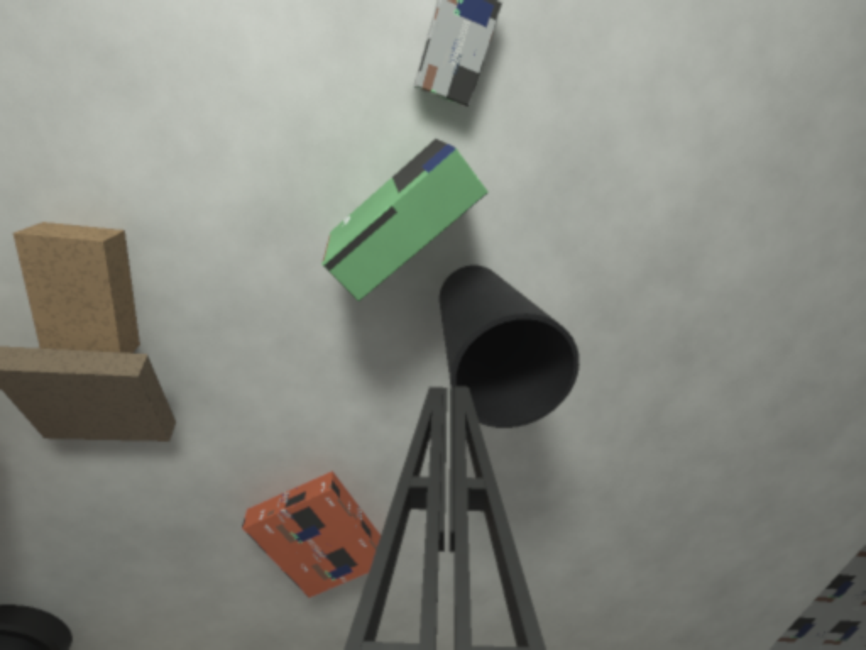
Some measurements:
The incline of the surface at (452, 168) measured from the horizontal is 1 deg.
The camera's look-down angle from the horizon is 63 deg.
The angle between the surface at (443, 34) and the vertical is 90 deg.
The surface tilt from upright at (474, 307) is 6 deg.
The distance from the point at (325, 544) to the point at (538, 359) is 0.259 m.
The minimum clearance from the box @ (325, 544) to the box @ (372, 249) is 0.186 m.
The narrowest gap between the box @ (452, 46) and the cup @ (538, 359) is 0.101 m.
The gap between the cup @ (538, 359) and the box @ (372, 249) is 0.042 m.
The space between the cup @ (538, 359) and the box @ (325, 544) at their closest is 0.164 m.
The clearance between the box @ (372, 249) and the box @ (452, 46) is 0.022 m.
